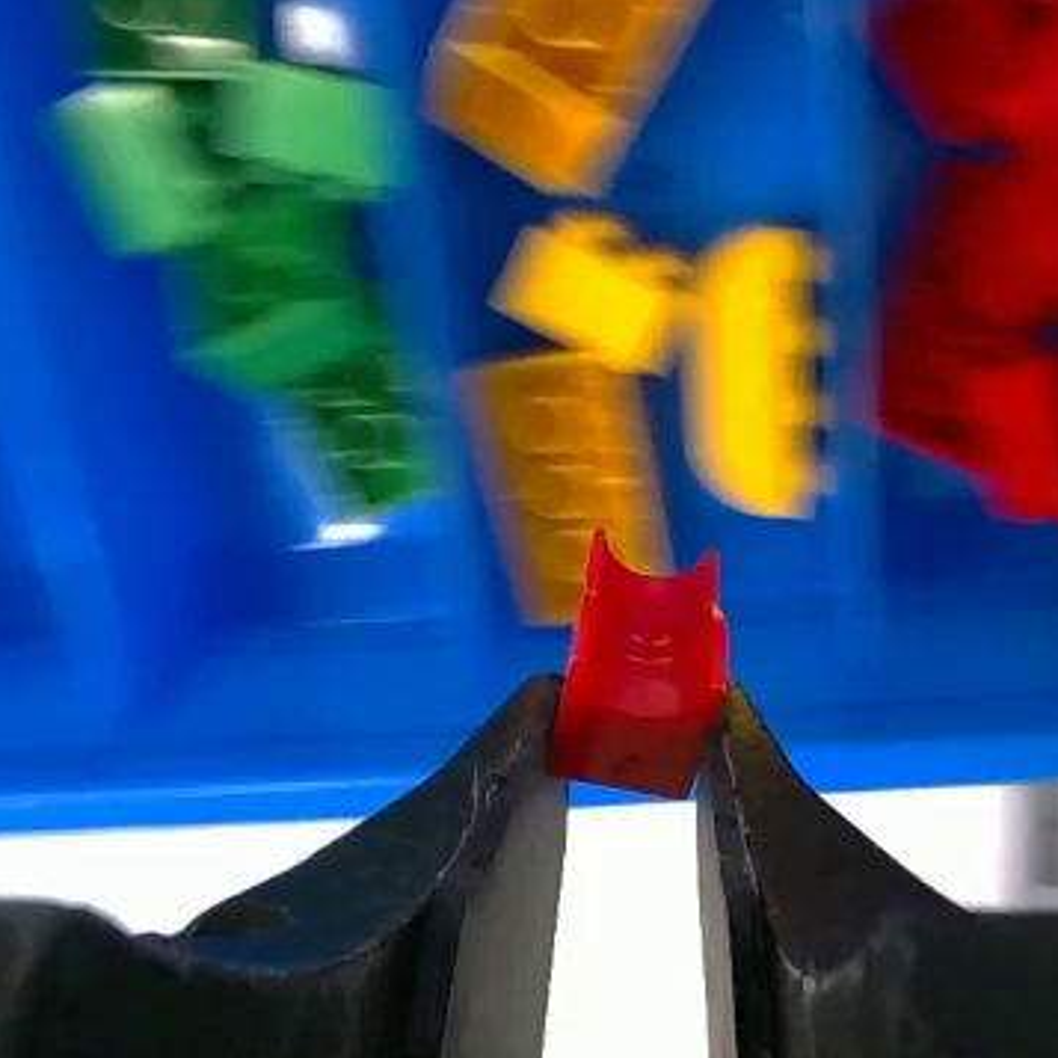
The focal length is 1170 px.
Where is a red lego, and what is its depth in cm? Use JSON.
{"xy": [644, 659], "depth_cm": 13.3}
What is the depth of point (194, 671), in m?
0.286
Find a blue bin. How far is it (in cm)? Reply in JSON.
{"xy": [294, 772], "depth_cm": 23.8}
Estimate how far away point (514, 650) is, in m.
0.271
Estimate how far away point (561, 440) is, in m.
0.266
